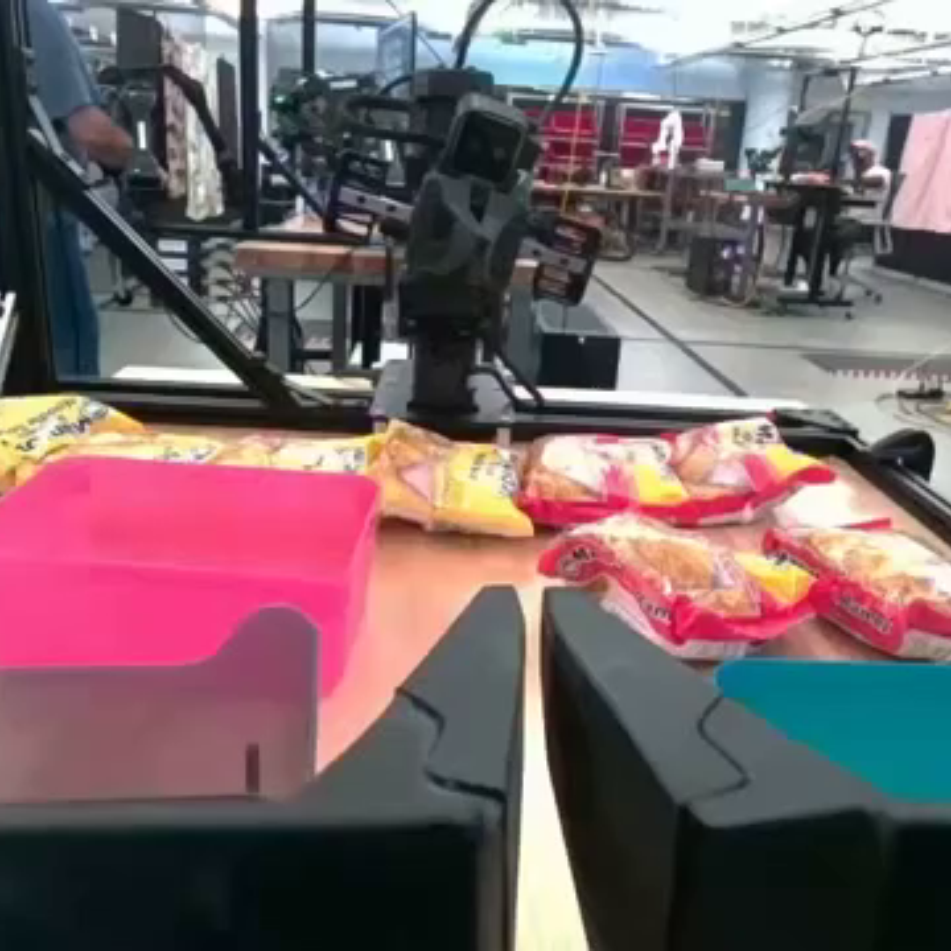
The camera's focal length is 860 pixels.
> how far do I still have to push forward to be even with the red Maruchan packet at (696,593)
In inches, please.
11.2 in.
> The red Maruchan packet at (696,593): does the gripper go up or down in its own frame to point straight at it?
Down.
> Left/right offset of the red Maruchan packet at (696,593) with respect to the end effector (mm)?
Right 103 mm.
